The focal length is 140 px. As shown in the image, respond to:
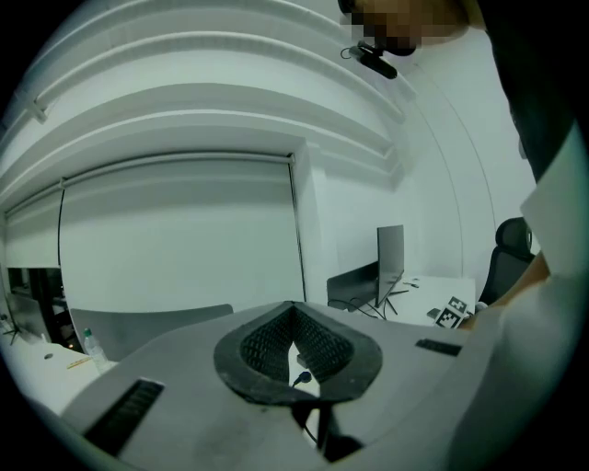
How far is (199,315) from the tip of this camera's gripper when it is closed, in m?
0.49

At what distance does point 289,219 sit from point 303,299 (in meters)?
0.53

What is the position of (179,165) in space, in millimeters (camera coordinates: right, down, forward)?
(-638, -388, 597)

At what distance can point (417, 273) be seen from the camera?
102.4cm

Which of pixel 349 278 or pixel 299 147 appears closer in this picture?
pixel 349 278

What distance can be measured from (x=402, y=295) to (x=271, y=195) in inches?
42.18

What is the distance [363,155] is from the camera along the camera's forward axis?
99.6 centimetres

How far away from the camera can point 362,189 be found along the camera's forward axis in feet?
3.06

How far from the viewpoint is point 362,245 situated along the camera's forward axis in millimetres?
890

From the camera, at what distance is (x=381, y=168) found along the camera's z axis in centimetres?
110.6

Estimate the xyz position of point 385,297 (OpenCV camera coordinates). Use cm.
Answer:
(46.4, 32.1, 59.2)

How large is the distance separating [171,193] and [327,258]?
89.8cm

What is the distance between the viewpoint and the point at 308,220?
787mm

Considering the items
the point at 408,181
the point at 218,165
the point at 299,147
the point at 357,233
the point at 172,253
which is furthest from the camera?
the point at 408,181

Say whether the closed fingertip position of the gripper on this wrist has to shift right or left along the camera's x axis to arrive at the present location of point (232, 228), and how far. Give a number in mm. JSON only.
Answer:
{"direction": "left", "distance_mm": 337}

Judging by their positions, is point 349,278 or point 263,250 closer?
point 349,278

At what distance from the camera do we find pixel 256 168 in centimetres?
79.2

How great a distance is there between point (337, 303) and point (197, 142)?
111.2 centimetres

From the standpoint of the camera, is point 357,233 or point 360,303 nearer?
point 360,303

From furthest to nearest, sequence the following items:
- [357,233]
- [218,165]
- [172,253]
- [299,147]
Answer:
[357,233], [299,147], [218,165], [172,253]

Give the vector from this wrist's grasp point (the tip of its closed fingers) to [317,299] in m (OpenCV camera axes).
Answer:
(0.135, 0.325, 0.646)

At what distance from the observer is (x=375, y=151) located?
1.08 meters

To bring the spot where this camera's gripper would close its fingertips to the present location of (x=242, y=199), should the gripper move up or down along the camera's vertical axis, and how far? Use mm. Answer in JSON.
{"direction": "up", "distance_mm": 254}

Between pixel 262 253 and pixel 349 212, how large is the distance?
59.6 cm

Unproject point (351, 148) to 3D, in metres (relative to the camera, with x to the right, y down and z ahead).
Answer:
(0.444, -0.663, 0.923)

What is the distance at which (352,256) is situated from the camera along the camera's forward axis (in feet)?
2.77

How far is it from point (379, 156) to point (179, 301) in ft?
6.18
